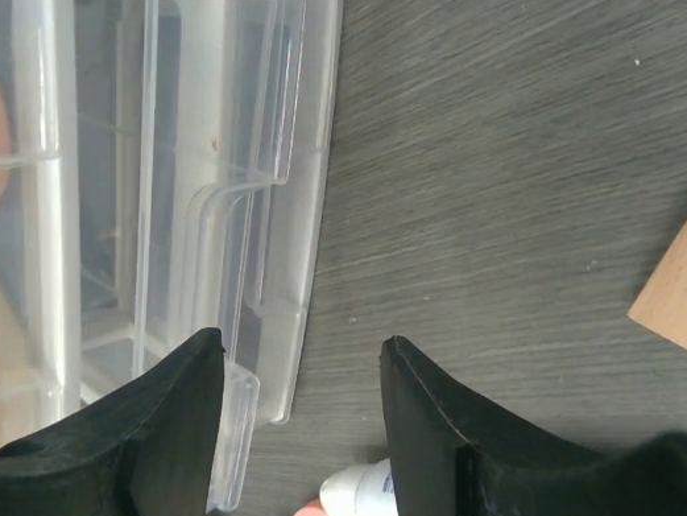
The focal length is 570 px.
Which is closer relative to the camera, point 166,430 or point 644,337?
point 166,430

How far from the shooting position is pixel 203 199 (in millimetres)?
237

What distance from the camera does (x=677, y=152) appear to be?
19.7 cm

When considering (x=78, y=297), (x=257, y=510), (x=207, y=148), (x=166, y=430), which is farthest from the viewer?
(x=257, y=510)

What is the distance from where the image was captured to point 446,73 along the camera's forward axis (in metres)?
0.241

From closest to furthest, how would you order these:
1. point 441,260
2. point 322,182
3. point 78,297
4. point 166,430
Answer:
point 166,430, point 78,297, point 441,260, point 322,182

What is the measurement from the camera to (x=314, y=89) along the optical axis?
271 millimetres

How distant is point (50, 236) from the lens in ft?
0.610

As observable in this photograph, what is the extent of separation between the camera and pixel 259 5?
228mm

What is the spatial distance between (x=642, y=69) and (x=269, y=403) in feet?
0.785

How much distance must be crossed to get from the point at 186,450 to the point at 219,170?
0.499 ft

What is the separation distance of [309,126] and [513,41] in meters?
0.098

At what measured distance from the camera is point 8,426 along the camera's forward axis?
197 millimetres

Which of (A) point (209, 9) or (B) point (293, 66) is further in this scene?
(B) point (293, 66)

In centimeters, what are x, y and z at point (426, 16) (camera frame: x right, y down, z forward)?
(3.4, -10.0, 24.2)

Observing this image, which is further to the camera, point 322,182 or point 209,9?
point 322,182

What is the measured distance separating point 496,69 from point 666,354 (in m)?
0.123

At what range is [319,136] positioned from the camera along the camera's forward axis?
27.7 cm

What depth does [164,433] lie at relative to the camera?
86 millimetres

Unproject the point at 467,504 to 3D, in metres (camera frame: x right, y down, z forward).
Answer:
(0.015, 0.030, 0.068)

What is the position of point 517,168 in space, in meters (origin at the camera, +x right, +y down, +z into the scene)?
(0.068, -0.035, 0.230)

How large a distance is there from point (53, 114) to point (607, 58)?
0.612 feet

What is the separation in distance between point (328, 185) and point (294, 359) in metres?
0.100
